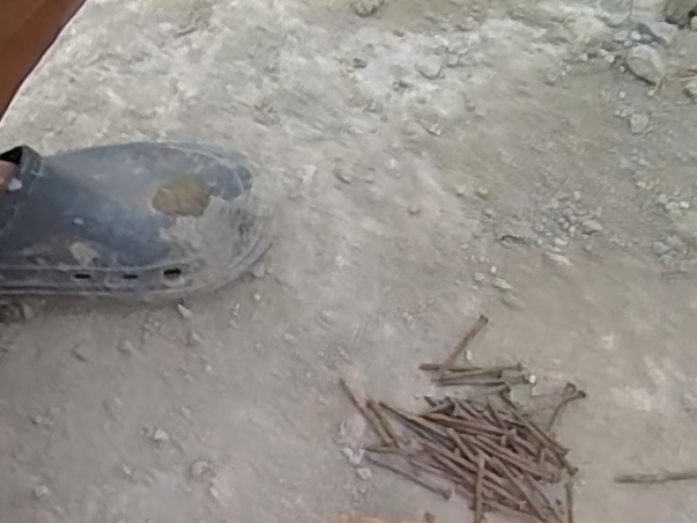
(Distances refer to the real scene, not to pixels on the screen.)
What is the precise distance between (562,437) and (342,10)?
1.207 ft

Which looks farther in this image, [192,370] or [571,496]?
[192,370]

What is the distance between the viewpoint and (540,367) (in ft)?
1.344

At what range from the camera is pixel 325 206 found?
484 millimetres

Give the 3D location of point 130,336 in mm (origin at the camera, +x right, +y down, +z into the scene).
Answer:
(-133, 46, 456)

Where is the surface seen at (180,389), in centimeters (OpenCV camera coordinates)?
(-9.8, 7.5, 43.2)

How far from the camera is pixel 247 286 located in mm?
462

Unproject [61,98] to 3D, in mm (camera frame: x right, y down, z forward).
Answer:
(-213, -121, 556)

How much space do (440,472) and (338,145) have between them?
0.236 m

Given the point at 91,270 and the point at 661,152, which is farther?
the point at 661,152

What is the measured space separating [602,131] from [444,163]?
112 mm

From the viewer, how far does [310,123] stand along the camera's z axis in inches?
20.59

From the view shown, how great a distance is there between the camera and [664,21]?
0.533 m

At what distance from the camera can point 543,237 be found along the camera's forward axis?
1.487ft

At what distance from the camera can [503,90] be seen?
1.709 feet

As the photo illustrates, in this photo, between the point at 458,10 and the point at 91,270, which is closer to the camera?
the point at 91,270

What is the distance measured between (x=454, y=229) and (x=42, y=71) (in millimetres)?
345

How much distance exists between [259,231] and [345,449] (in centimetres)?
13.7

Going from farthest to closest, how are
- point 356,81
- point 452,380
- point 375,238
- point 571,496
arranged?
point 356,81 → point 375,238 → point 452,380 → point 571,496

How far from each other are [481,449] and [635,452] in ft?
0.275

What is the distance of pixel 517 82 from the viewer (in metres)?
0.523

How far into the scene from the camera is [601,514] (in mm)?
369

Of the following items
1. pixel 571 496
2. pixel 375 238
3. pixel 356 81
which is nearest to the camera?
pixel 571 496
